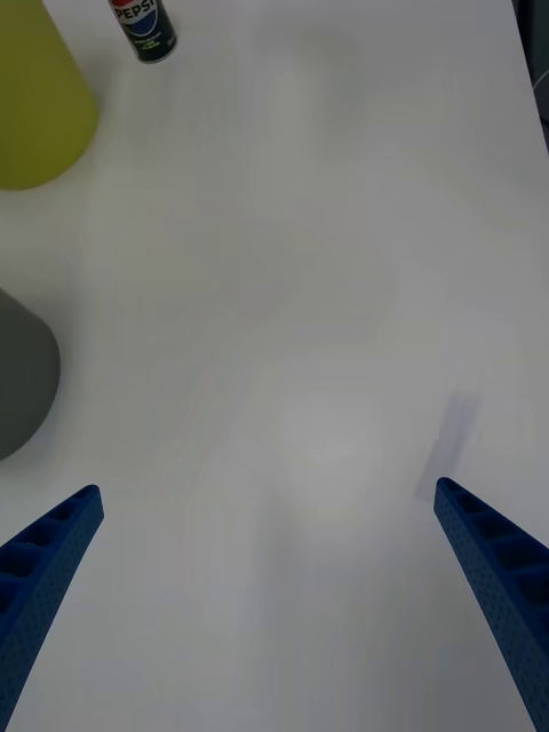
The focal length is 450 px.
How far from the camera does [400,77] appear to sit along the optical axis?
0.44 m

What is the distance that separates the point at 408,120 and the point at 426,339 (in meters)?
0.22

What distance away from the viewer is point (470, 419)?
0.33 metres

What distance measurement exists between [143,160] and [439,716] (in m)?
0.54

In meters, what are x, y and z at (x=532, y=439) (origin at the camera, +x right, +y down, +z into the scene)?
(0.184, 0.050, 0.316)

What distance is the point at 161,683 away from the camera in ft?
1.03

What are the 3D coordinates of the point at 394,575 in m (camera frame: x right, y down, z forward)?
(0.083, 0.142, 0.306)

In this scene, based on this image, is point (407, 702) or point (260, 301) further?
point (260, 301)

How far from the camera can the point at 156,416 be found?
0.38m

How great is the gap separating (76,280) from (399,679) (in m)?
0.43

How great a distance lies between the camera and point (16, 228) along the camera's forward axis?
48.6 centimetres

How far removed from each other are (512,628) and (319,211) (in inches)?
14.86

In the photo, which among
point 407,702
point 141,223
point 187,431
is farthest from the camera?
point 141,223

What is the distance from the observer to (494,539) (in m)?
0.12

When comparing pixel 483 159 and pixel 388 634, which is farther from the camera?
pixel 483 159

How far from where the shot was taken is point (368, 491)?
1.080 feet

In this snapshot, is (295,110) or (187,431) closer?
(187,431)

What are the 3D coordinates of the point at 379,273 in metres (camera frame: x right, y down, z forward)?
(0.090, -0.080, 0.382)

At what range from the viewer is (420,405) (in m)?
0.34

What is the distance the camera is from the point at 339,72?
0.46 m

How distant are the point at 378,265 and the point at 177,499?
25.5cm

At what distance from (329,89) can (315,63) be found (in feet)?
0.13

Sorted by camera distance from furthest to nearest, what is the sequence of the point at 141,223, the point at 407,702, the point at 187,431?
1. the point at 141,223
2. the point at 187,431
3. the point at 407,702
